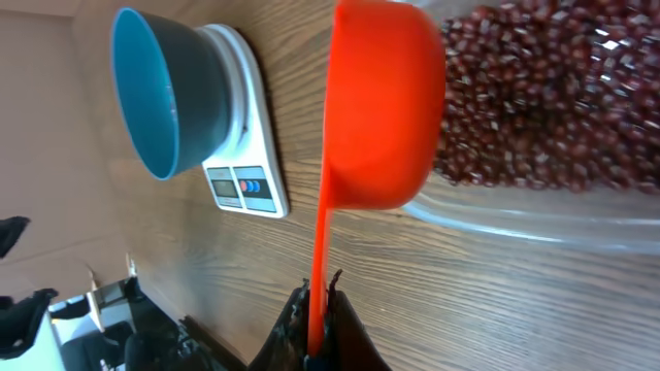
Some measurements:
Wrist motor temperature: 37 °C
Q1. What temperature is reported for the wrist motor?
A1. 37 °C

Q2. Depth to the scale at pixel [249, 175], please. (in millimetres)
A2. ~384 mm

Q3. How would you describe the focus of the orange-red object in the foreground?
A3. Somewhat soft and blurred

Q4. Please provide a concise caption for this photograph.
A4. Robotic kitchen workspace viewed from above

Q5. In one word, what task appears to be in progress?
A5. Scooping

